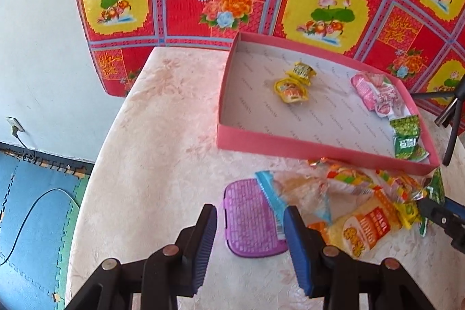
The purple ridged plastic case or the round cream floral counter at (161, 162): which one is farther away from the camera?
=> the round cream floral counter
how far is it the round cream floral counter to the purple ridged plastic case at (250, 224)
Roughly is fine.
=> 9 cm
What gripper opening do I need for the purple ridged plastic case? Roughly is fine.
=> 4 cm
